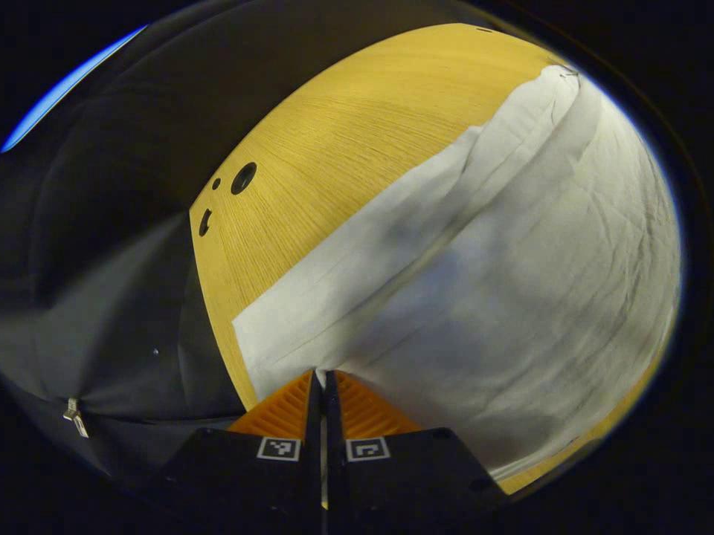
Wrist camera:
| camera depth of the spot at pixel 291,274 | 18.1 cm |
| the spot at pixel 214,235/the spot at pixel 279,383 farther from lens | The spot at pixel 214,235 |
| distance to the spot at pixel 314,202 minus distance to the spot at pixel 281,415 | 11.0 cm |
| camera depth of the spot at pixel 484,221 | 11.5 cm |
| the spot at pixel 281,415 distance from the spot at pixel 314,202 | 17.7 cm |
| the spot at pixel 214,235 ↔ the spot at pixel 279,383 distance | 23.7 cm |
| the spot at pixel 343,398 distance to camera | 10.3 cm |
